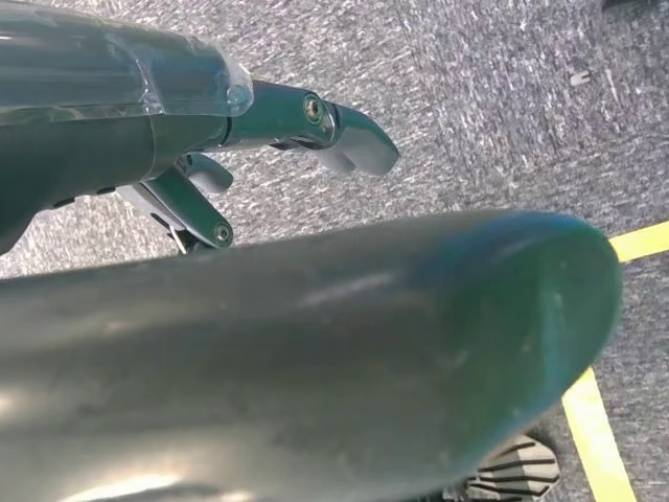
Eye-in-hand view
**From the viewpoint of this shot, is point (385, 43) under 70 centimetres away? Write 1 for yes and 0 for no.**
1

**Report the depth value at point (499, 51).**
42.1 centimetres

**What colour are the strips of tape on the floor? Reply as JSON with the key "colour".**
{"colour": "yellow"}

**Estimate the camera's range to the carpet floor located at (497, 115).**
43.2 centimetres

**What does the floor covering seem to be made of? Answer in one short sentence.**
It seems to be made of woven carpet fabric.

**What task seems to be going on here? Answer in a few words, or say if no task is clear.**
No clear task; the hand holds nothing

